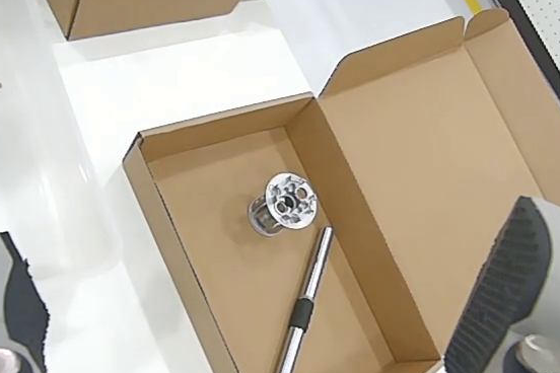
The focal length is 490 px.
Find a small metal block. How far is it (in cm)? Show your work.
Position in the image: (288, 204)
Endpoints: (247, 212), (315, 194)
Apparent size = √((315 − 247)² + (212 − 194)²) = 70 px
Actual size ≈ 7.2 cm
Depth = focal length × actual size / apparent size = 490 × 7.2 / 70 = 50.4 cm
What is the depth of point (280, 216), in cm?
46.4
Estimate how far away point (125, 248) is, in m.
0.438
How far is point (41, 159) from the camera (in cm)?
42.6
